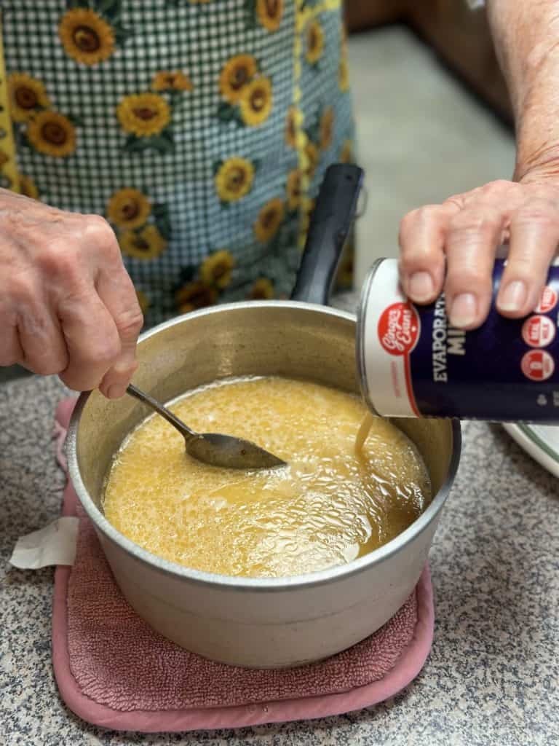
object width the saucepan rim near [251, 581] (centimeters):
16.9
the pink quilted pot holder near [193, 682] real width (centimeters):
17.7
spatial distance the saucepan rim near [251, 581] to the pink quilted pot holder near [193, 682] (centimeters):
9.3
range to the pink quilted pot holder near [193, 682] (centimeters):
59.8
